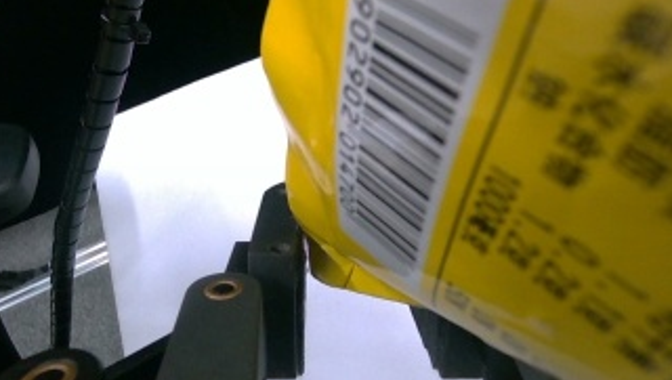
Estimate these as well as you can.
**The surface at (x=32, y=61) or the surface at (x=229, y=311), farther from camera?
(a) the surface at (x=229, y=311) (b) the surface at (x=32, y=61)**
(b) the surface at (x=32, y=61)

**What is the direct line distance between the surface at (x=40, y=286) and the surface at (x=400, y=343)?
(a) 1773 mm (b) 1203 mm (c) 817 mm**
(b) 1203 mm

**what is distance of the surface at (x=555, y=145) to the camera
(a) 98 mm (b) 53 mm**
(b) 53 mm

**what is distance of the surface at (x=301, y=112) to the camera
(a) 72 mm (b) 42 mm (c) 24 mm**
(a) 72 mm

**What distance separates the surface at (x=400, y=343) from the camera?
(a) 212 mm (b) 317 mm**
(a) 212 mm

**Compute the norm of the vector from the surface at (x=229, y=311) to the surface at (x=555, y=145).
(a) 82 mm (b) 51 mm**
(b) 51 mm

**Is distance camera to the surface at (x=93, y=278) smaller than 600 mm?
(a) Yes (b) No**
(b) No

**how far apart the surface at (x=93, y=278) and the surface at (x=32, y=61)
(a) 112 mm (b) 245 mm (c) 536 mm**
(c) 536 mm

